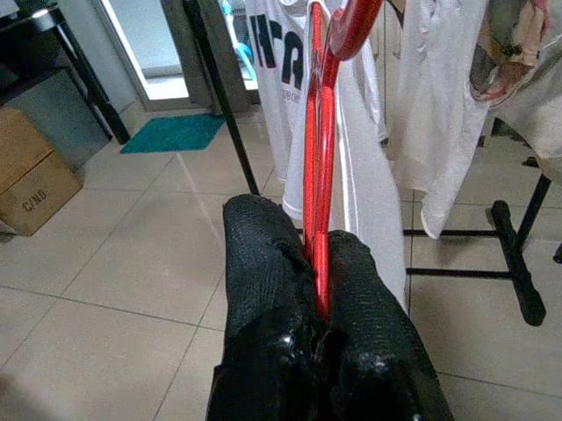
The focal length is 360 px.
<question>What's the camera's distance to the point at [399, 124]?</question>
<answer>75.1 cm</answer>
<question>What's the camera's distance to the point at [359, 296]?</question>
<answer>6.2 cm</answer>
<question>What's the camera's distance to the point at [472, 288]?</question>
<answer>92.7 cm</answer>
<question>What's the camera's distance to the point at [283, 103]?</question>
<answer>79.7 cm</answer>
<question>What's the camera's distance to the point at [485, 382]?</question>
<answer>78.8 cm</answer>
